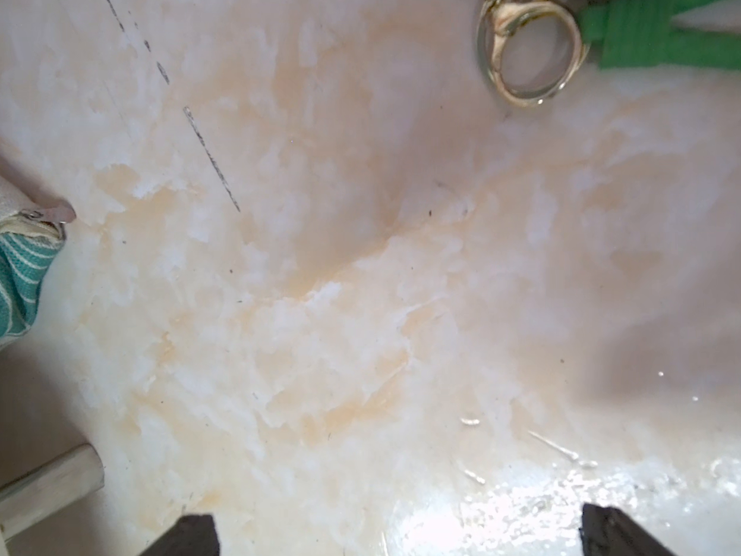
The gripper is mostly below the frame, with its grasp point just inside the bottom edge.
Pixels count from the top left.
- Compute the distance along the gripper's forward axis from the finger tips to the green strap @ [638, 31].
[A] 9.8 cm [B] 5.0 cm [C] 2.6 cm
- B
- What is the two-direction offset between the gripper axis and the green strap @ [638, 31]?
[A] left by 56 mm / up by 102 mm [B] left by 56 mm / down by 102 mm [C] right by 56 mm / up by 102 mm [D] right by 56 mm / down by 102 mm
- C
